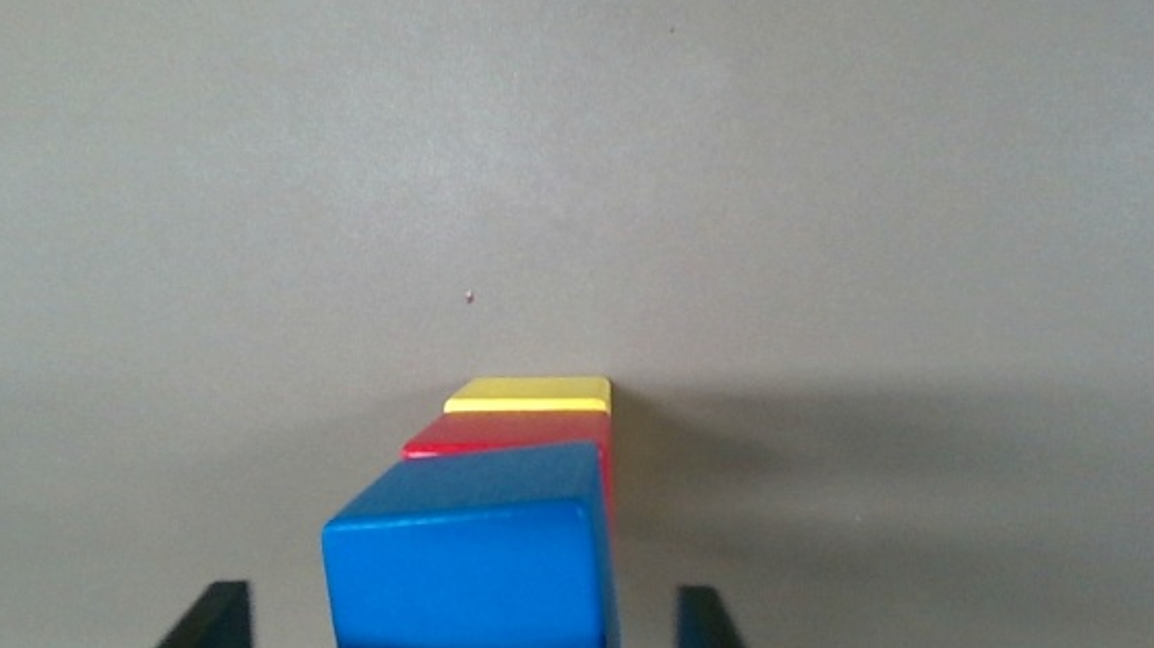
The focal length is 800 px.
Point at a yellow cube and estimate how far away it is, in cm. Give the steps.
Location: (525, 393)
Edge pixels: (455, 393), (610, 395)
Apparent size = sqrt((610 - 455)**2 + (395 - 393)**2) = 155 px
True size ~ 4.9 cm
Depth = focal length * true size / apparent size = 800 * 4.9 / 155 = 25.3 cm
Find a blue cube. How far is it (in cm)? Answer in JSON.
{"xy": [473, 622], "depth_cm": 13.4}
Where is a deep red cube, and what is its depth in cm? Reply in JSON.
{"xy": [490, 436], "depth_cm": 19.3}
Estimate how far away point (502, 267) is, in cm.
27.7
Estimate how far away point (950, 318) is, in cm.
26.2
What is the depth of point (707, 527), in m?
0.276
